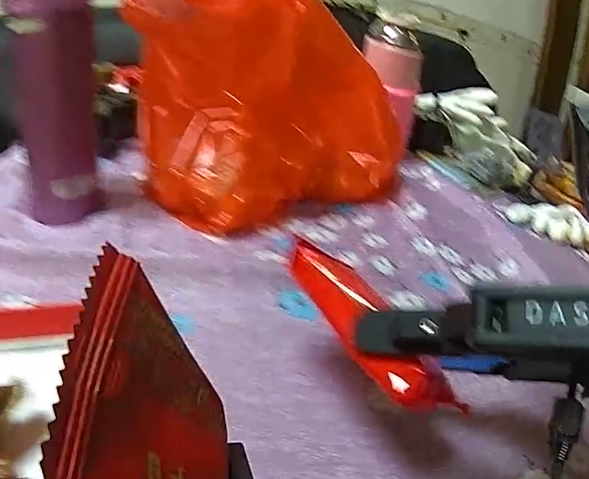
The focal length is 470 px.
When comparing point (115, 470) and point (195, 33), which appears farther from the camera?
point (195, 33)

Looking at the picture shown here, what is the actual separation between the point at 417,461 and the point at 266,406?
0.284 feet

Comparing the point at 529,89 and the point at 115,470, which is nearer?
the point at 115,470

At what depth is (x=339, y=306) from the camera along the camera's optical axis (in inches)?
8.31

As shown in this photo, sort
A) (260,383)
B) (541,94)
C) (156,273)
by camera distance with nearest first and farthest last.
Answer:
(260,383) < (156,273) < (541,94)

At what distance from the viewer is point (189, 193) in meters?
0.36

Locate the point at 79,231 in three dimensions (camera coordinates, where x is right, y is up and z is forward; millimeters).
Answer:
(-165, 10, 340)

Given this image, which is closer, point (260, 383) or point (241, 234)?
point (260, 383)

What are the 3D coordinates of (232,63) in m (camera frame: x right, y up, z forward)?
(-0.042, 0.141, 0.356)

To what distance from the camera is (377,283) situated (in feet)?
1.14

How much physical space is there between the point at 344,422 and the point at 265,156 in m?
0.22

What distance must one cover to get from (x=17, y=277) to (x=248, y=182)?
0.19 metres

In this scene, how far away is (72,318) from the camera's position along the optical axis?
220 millimetres

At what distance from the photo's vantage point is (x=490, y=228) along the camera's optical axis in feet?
1.51

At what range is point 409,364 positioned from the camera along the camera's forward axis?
0.19 m

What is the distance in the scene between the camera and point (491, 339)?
0.438 feet

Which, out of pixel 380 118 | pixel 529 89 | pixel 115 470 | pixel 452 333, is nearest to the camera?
pixel 115 470

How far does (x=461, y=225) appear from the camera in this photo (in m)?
0.47

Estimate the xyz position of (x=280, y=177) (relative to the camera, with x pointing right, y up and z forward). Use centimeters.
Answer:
(-1.0, 5.1, 38.6)

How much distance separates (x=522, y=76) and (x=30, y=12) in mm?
2128

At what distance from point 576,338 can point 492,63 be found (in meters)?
2.07

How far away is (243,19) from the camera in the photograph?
1.094 feet

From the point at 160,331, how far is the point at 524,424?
26.4 centimetres
